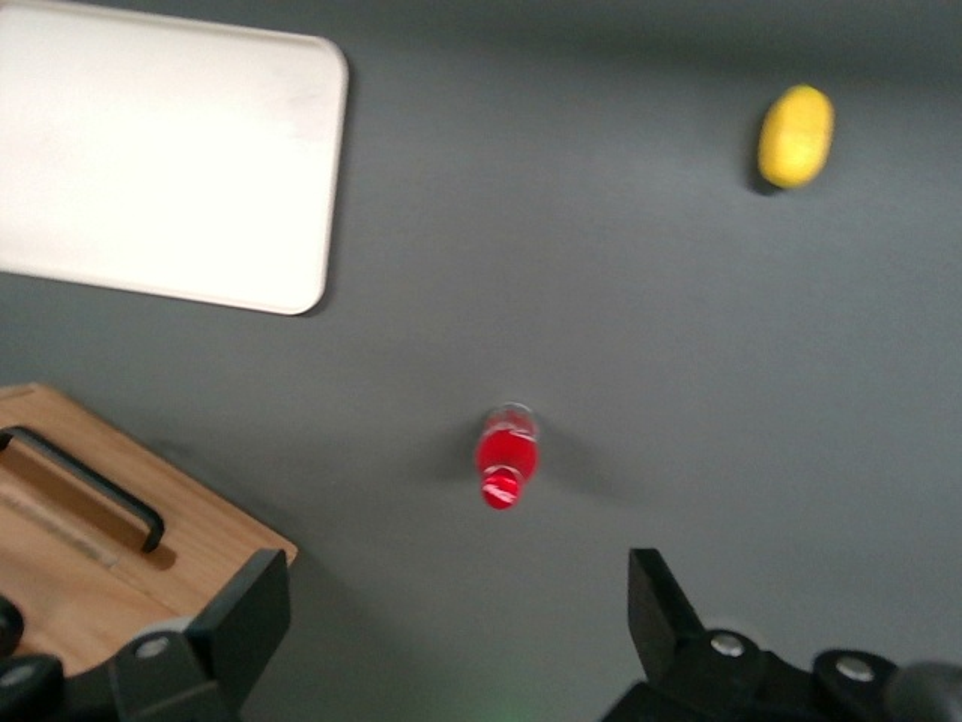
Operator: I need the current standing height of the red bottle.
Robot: It's 18.9 centimeters tall.
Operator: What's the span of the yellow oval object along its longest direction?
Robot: Around 8.9 centimeters, longest side.
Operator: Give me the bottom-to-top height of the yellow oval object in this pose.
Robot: I'd say 5.0 centimeters.
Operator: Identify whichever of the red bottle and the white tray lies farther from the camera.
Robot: The farther one is the white tray.
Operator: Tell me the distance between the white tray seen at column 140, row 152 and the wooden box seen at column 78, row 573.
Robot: It comes to 40.9 centimeters.
